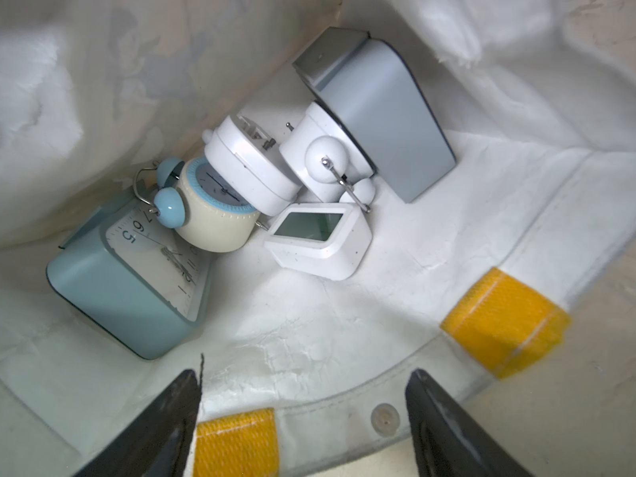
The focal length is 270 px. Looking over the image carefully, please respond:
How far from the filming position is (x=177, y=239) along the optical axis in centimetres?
25.1

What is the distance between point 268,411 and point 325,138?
17.0 centimetres

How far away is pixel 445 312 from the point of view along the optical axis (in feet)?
0.493

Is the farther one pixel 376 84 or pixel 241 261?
pixel 241 261

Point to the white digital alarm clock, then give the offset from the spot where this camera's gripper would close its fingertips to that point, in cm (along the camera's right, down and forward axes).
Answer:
(317, 244), offset (0.4, -4.6, 10.3)

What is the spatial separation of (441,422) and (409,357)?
0.259 feet

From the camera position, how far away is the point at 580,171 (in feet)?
0.409

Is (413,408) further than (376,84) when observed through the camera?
No

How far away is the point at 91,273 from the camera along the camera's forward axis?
0.159 meters

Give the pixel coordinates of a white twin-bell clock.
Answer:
(322, 164)

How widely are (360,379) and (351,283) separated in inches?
2.66

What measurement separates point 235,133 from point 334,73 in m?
0.093

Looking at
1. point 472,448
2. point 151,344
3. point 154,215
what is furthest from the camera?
point 154,215

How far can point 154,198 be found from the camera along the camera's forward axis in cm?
22.3

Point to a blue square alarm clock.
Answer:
(123,285)

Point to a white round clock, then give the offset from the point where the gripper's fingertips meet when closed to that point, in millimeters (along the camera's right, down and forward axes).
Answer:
(252, 164), offset (-50, -107, 123)

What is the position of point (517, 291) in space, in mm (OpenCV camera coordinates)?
(92, 23, 131)

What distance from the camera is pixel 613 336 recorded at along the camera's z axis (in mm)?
158

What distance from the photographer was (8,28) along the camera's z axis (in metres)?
0.096

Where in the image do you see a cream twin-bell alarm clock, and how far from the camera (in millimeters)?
[211, 220], 230 millimeters

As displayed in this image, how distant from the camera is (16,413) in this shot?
0.379 ft

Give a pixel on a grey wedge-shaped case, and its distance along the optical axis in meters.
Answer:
(381,123), 0.161 meters

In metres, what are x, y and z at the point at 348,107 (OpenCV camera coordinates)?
(0.017, -0.071, 0.156)
